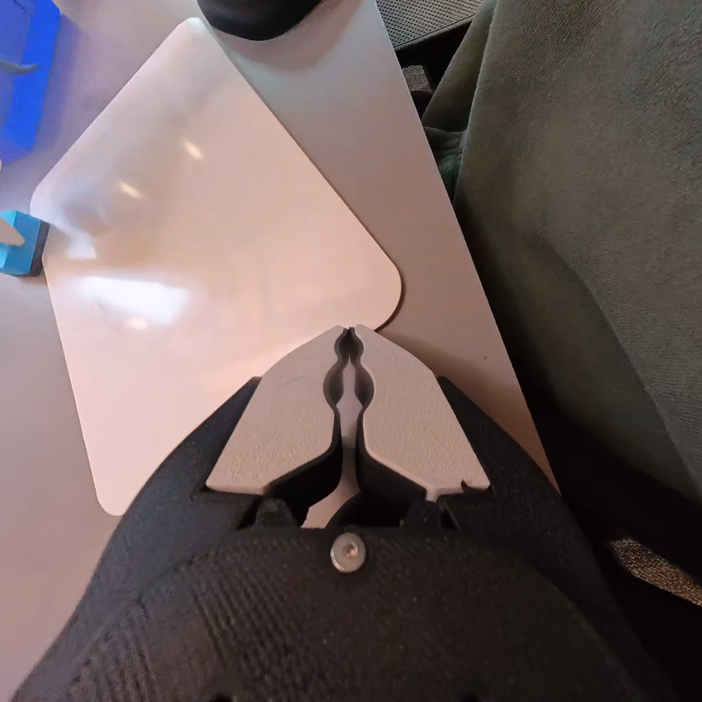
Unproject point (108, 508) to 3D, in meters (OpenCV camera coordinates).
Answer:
(-0.151, 0.098, 0.184)

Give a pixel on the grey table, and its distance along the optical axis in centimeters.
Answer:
(342,125), 17.4 centimeters

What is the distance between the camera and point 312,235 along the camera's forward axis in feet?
0.55

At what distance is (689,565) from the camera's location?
0.09 metres

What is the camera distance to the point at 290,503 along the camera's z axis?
68 mm

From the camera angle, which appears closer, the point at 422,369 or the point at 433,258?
the point at 422,369

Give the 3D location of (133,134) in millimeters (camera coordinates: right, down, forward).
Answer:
(-181, -180, 245)

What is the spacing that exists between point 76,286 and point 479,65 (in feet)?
1.06

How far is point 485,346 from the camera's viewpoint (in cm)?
12.8

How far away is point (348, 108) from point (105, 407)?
248mm

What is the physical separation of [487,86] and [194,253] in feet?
0.60

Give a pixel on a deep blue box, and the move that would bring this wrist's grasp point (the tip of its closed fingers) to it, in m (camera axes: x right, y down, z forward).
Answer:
(26,76), offset (-0.325, -0.267, 0.151)

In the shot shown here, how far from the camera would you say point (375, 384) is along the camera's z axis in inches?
3.66

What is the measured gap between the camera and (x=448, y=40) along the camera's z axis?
0.839 ft

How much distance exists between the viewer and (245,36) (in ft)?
0.71

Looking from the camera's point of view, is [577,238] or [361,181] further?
[361,181]

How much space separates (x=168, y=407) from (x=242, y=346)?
63 millimetres

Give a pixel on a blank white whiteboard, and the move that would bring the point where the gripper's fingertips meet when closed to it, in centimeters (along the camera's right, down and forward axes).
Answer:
[197,235], offset (-10.3, -6.9, 5.5)

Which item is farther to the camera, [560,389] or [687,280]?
[560,389]

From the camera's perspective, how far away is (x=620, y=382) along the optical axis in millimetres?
93
